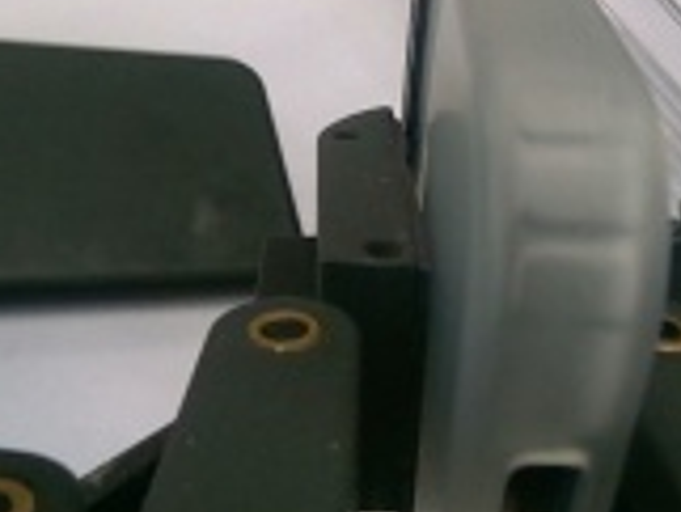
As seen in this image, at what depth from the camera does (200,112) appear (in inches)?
10.48

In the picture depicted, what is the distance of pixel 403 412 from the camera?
0.275 feet

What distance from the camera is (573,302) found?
6.1 cm

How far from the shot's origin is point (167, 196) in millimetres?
248

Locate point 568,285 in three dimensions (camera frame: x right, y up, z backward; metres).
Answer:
(0.015, -0.002, -0.061)

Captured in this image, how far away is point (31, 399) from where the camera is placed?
0.217 m

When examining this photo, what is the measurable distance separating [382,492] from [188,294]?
16.6 centimetres

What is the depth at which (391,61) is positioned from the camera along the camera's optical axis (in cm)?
32.6

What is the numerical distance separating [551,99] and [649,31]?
1.219 ft

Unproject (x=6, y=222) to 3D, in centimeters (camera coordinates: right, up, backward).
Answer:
(-8.2, 0.8, -22.4)

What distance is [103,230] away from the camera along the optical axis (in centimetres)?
23.5

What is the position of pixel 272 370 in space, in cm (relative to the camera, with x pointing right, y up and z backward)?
(-0.5, -0.9, -7.1)

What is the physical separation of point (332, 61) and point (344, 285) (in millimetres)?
243

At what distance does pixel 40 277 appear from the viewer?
22.2 cm

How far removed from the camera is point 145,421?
22.7cm

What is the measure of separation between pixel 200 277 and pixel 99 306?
0.027 meters
